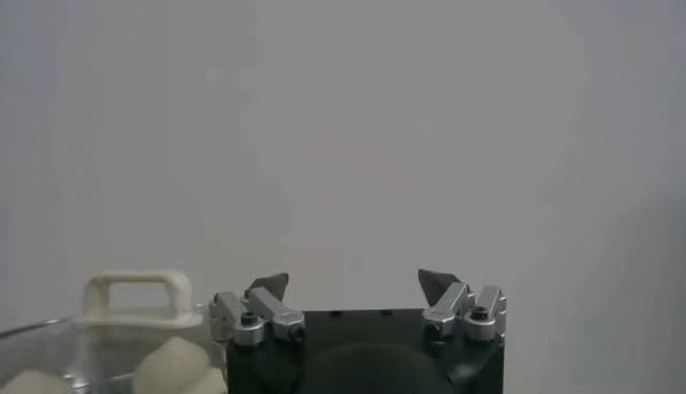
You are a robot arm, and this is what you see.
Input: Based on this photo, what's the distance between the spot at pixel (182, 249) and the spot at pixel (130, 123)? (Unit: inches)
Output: About 7.1 in apart.
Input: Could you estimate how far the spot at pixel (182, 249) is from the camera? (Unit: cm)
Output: Looks like 48.6 cm.
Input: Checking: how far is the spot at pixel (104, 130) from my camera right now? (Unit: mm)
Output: Looks like 453 mm.
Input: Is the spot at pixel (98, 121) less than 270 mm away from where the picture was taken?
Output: no
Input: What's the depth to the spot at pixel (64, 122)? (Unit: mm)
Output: 448 mm from the camera.
